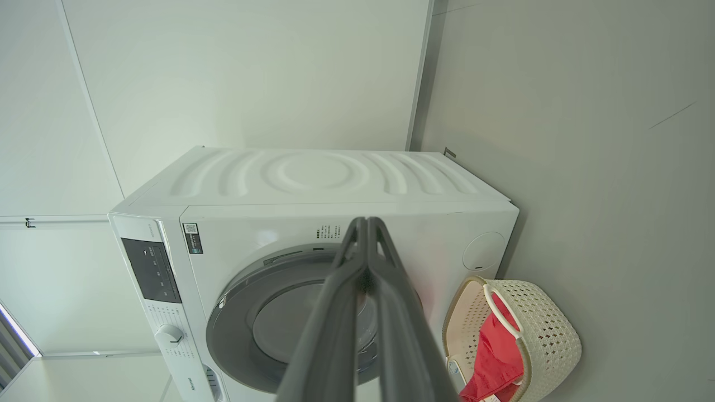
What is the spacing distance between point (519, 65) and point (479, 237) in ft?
1.436

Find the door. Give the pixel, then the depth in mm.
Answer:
[263, 330], 655 mm

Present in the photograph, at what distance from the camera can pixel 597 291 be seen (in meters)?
0.447

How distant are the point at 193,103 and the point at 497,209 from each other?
1064 millimetres

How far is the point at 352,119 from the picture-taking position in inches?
42.68

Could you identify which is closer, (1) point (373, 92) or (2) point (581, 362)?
(2) point (581, 362)

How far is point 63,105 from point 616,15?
1.540 m

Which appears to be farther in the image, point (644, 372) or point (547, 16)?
point (547, 16)

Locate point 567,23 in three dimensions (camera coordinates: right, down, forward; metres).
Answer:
(0.424, -0.398, 0.516)

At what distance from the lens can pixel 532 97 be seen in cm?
60.9

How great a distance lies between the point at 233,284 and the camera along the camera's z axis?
1.754 feet

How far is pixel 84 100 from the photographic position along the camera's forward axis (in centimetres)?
90.3

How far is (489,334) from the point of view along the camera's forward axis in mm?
561

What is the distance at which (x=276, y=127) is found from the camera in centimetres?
105.7

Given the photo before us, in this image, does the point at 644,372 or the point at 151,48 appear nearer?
the point at 644,372

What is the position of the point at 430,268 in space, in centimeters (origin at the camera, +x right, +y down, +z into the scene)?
(17.2, 10.6, 62.4)

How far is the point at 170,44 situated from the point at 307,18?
1.528 ft

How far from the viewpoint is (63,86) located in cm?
87.1
